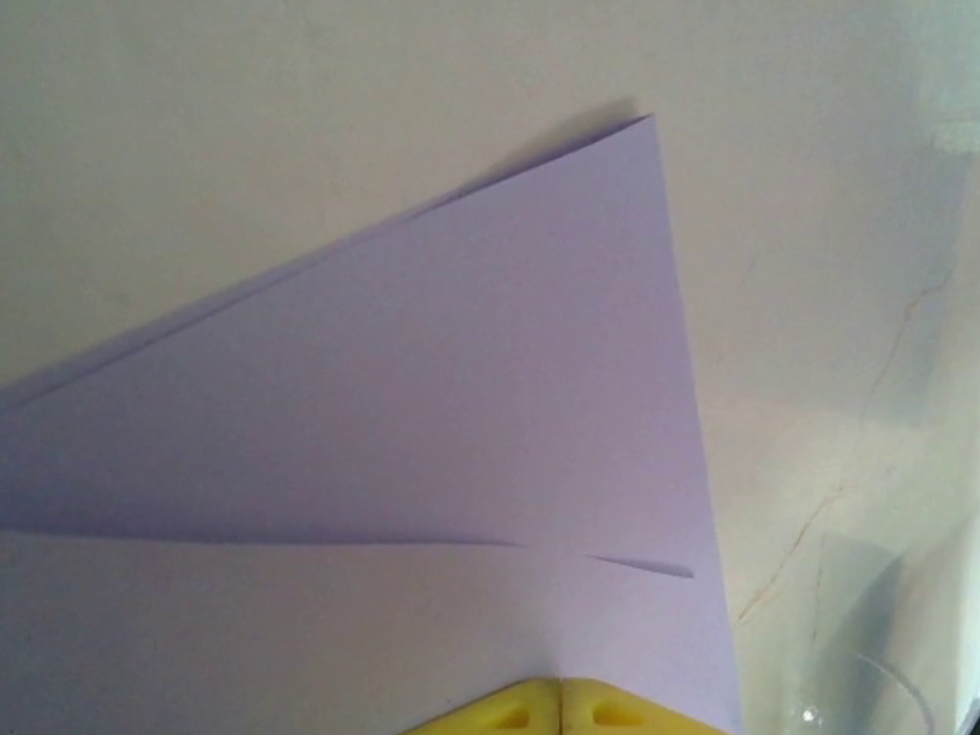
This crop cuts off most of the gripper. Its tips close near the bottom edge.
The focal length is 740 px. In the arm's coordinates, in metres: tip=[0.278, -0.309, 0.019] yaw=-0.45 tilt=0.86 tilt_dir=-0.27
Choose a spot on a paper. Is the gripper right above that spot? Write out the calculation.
Paper: pixel (466, 374)
Where the gripper would land: (542, 707)
Error right in the image ≈ -0.011 m
Error up in the image ≈ 0.046 m
Image right, in the arm's axes = (cos(yaw), sin(yaw)) = (cos(-0.45), sin(-0.45)) = (0.900, -0.435)
Image up, in the arm's axes = (-sin(yaw), cos(yaw)) = (0.435, 0.900)
Move = error right × image right + error up × image up = -0.011 × (0.900, -0.435) + 0.046 × (0.435, 0.900) = (0.010, 0.046) m
Goal = tip + move = (0.278, -0.309) + (0.010, 0.046) = (0.288, -0.263) m
Length of the move = √(0.010² + 0.046²) = 0.047 m
Lined up (within 0.02 m)? 0.047 ≥ 0.02, so no
